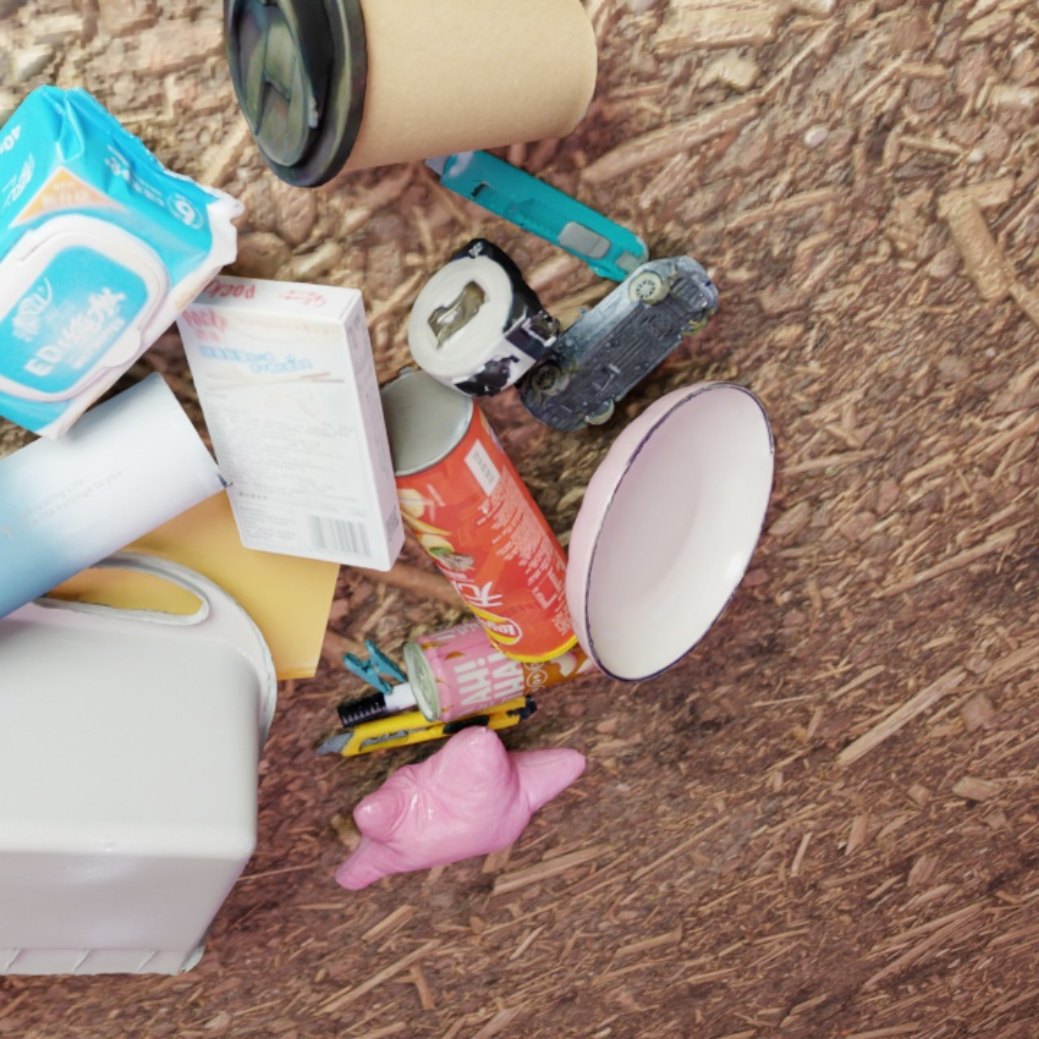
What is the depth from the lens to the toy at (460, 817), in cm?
96.4
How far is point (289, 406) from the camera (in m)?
0.619
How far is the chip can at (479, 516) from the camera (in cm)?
75.3
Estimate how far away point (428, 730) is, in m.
0.927
